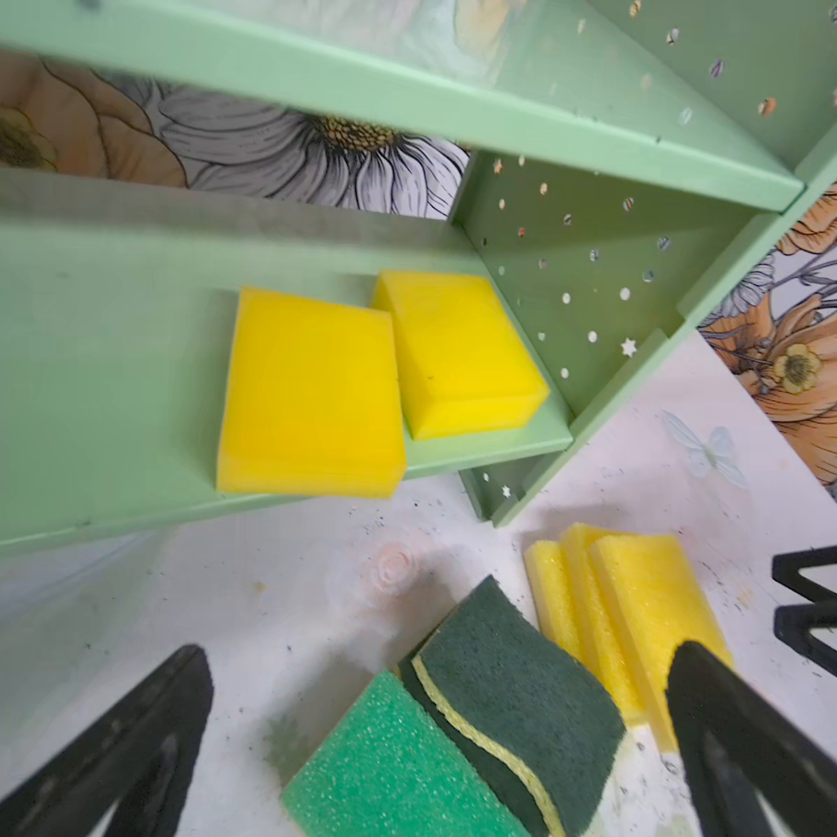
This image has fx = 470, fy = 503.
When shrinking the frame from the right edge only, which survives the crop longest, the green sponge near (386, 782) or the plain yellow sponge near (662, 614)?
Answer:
The green sponge.
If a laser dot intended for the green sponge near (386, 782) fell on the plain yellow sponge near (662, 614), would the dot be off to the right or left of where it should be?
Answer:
Right.
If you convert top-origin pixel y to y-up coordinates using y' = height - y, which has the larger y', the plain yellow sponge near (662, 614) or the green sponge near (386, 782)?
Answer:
The plain yellow sponge.
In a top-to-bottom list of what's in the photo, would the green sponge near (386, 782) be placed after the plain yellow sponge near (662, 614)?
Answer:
Yes.
